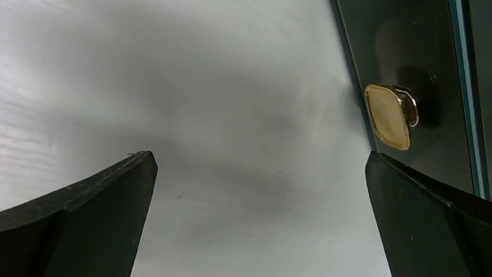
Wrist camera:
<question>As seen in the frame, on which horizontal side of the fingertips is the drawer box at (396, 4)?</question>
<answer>Right</answer>
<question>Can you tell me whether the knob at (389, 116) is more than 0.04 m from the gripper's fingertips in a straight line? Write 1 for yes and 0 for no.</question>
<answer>1</answer>
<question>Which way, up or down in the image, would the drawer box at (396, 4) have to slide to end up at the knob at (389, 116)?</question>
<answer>Down</answer>
